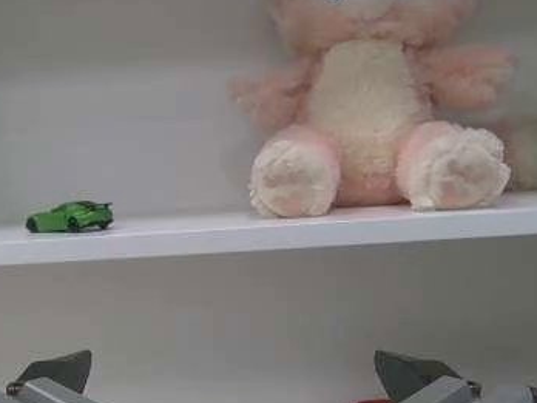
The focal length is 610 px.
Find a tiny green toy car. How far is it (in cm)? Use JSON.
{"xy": [73, 215], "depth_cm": 49.3}
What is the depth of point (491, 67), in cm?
52.0
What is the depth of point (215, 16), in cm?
66.6
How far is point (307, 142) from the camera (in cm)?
48.6
